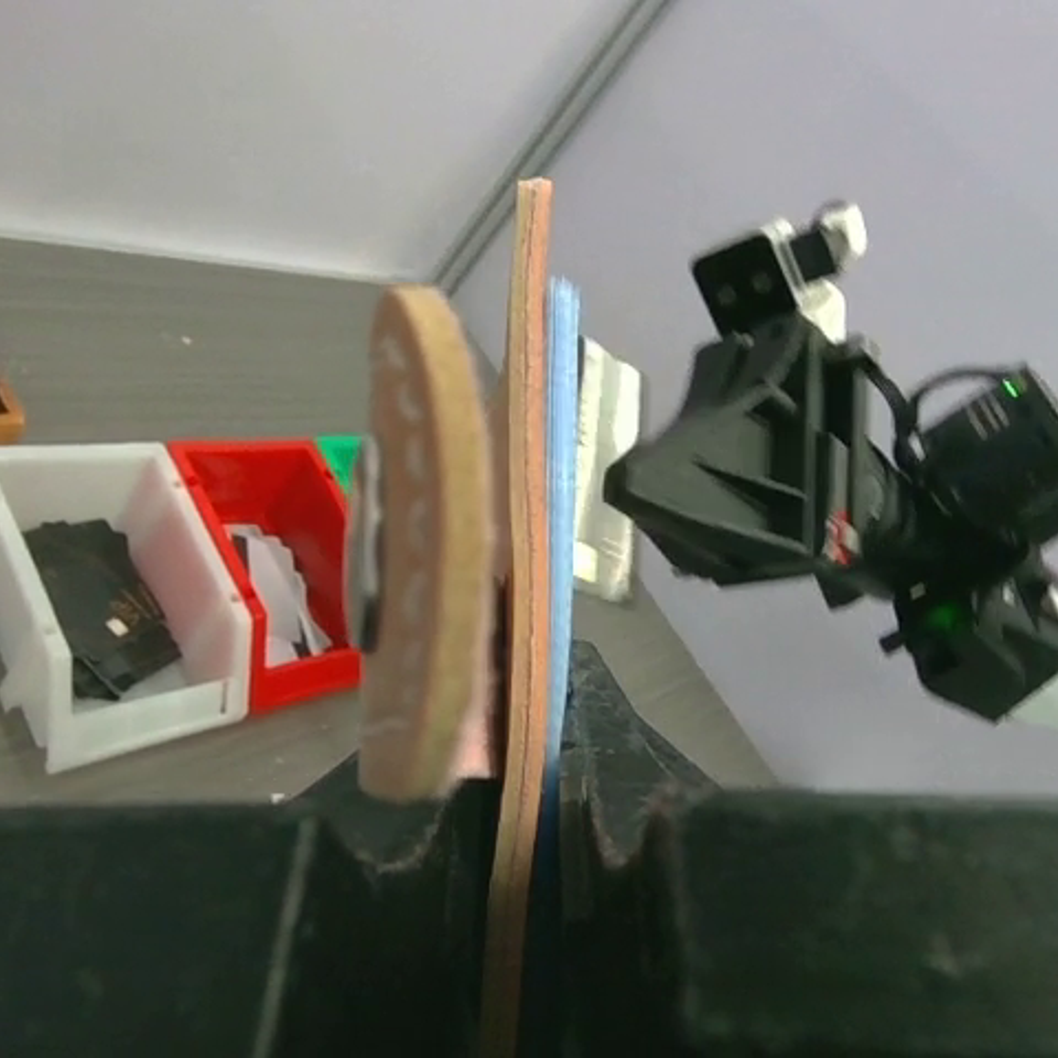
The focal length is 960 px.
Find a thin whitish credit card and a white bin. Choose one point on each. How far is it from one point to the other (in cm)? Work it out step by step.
Thin whitish credit card: pixel (611, 441), depth ≈ 32.9 cm
White bin: pixel (40, 483), depth ≈ 56.9 cm
Difference in the image plane ≈ 32.4 cm
Depth difference = 56.9 − 32.9 = 24.0 cm
Distance = √(difference in the image plane² + depth difference²) = √(32.4² + 24.0²) = 40.3 cm
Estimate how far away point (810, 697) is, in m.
0.943
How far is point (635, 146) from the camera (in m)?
1.006
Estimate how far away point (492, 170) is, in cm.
106.9
